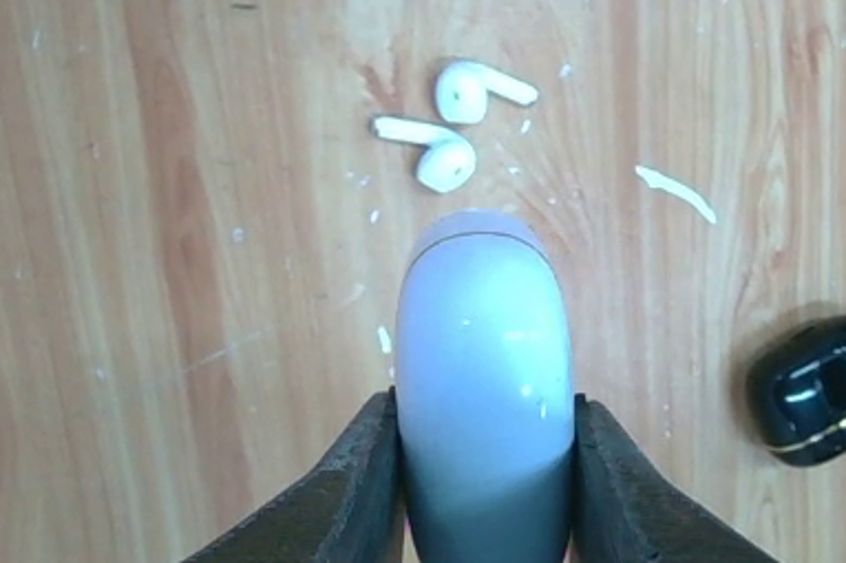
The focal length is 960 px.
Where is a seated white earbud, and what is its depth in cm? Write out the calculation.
Location: (447, 164)
Opposite edges: (400, 117), (465, 182)
Size in the image = sqrt((465 - 400)^2 + (182 - 117)^2) = 92 px
Physical size: about 2.7 cm
Depth = focal length * physical size / size in the image = 960 * 2.7 / 92 = 28.2 cm
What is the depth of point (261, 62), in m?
0.274
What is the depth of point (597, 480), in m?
0.112
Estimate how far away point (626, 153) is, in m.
0.308
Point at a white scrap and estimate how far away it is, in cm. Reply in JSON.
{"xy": [657, 179], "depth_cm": 31.2}
